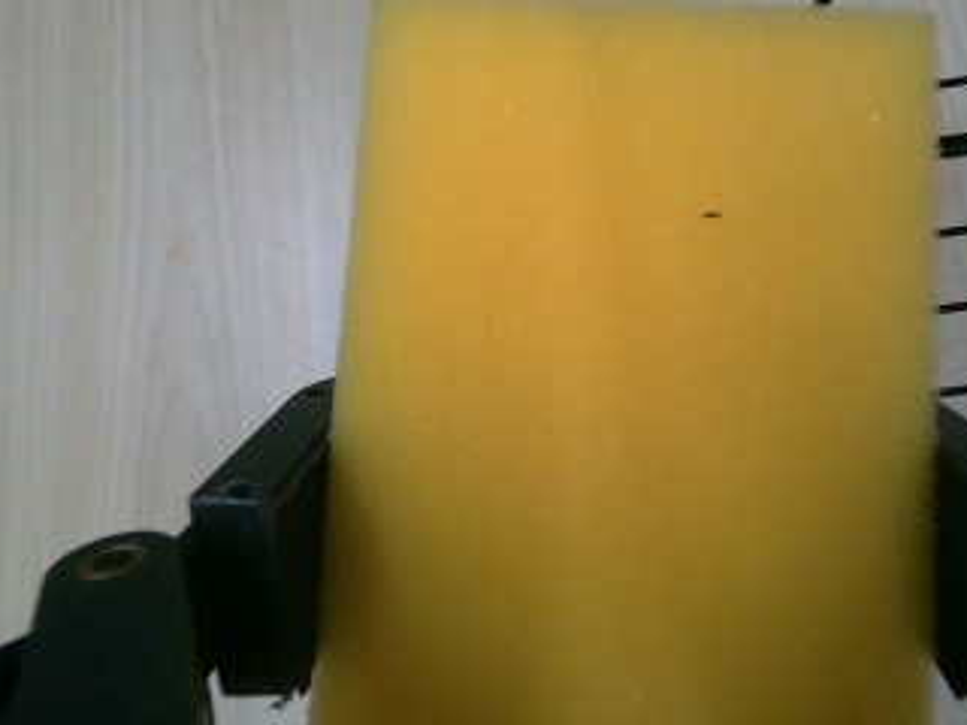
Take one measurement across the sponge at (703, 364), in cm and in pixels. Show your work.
Real span ≈ 6.7 cm
Edge pixels: (340, 361), (933, 367)
Span in pixels = √((933 − 340)² + (367 − 361)²) = 593 px
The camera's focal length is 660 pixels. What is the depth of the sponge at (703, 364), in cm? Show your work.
Depth = focal length × real span ÷ span in pixels = 660 × 6.7 ÷ 593 = 7.5 cm
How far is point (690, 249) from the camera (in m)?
0.07
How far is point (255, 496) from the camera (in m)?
0.06
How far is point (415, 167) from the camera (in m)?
0.07
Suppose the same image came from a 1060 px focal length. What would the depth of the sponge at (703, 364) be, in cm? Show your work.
Depth = focal length × real span ÷ span in pixels = 1060 × 6.7 ÷ 593 = 12.0 cm
